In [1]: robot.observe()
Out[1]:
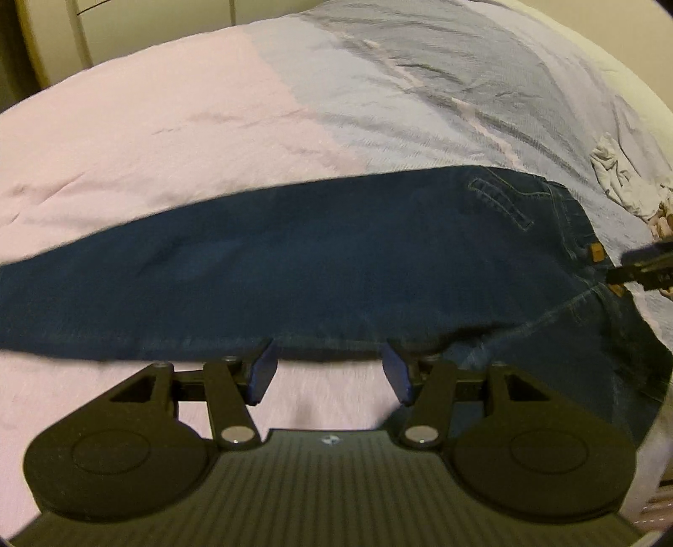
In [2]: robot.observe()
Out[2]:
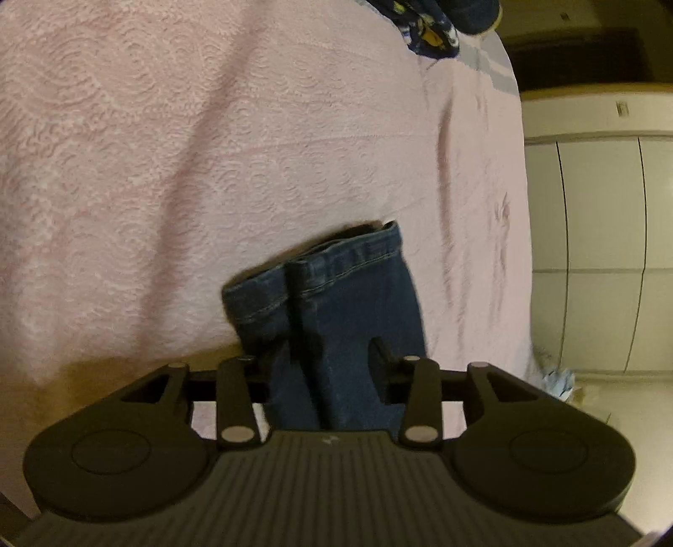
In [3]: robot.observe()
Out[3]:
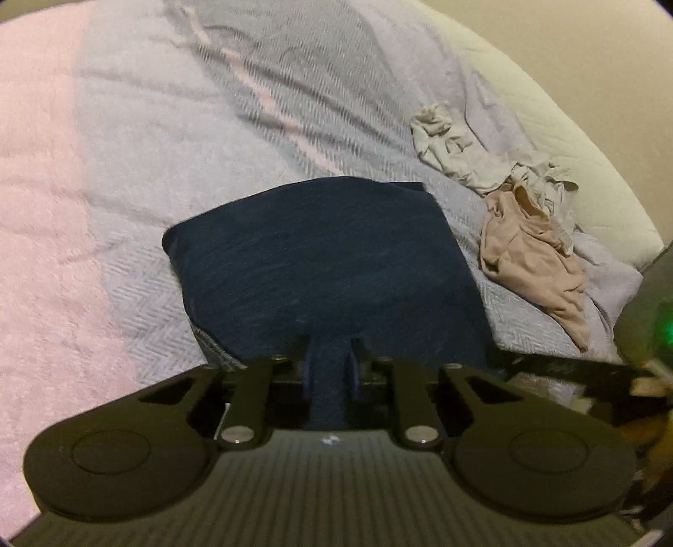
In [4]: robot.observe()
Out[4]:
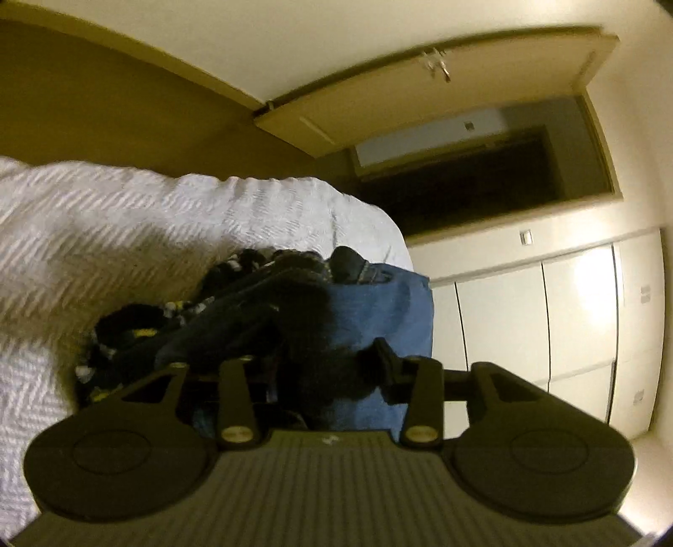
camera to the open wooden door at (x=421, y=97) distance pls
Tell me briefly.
Approximately 1426 mm.
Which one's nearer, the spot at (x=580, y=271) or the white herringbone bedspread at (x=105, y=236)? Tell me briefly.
The white herringbone bedspread at (x=105, y=236) is nearer the lens.
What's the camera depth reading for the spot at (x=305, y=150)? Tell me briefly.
It's about 1855 mm away.
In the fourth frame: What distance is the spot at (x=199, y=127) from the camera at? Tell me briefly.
About 1064 mm.
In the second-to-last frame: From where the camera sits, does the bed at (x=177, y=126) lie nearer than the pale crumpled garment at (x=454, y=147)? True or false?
true
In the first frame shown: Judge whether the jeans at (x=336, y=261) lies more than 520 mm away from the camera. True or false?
false
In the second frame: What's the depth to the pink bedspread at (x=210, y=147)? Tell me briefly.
About 109 mm.
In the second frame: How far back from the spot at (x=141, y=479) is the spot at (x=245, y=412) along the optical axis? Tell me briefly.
By about 30 mm.
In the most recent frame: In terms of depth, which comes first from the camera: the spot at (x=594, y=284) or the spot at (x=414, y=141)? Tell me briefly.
That would be the spot at (x=594, y=284).
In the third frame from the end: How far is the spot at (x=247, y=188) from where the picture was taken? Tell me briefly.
Its depth is about 125 mm.
